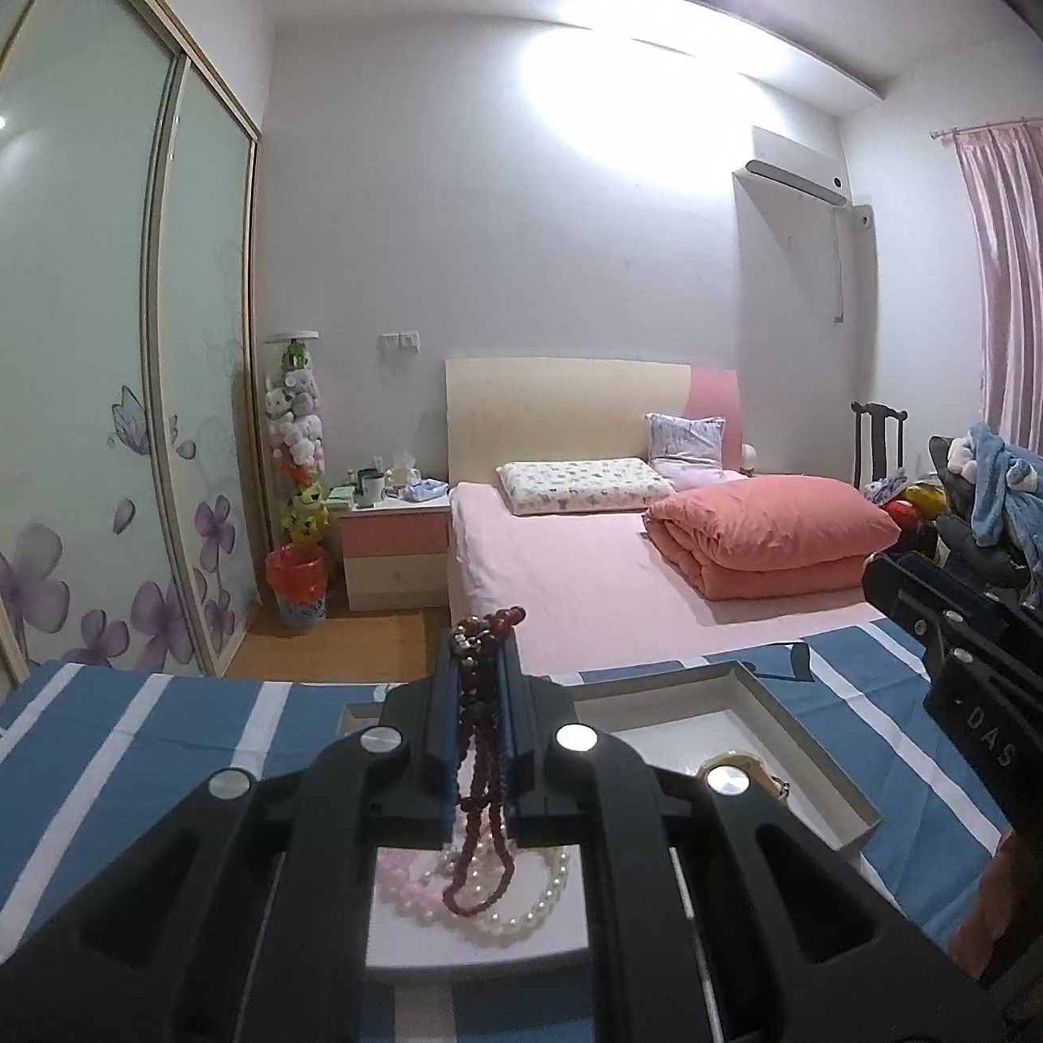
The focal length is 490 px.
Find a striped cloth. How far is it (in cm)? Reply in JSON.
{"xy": [93, 755], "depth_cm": 28.0}
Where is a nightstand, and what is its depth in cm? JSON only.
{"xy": [391, 545], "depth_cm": 195.6}
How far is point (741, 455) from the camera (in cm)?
223.6
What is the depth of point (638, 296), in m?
2.096
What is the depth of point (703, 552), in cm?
123.8
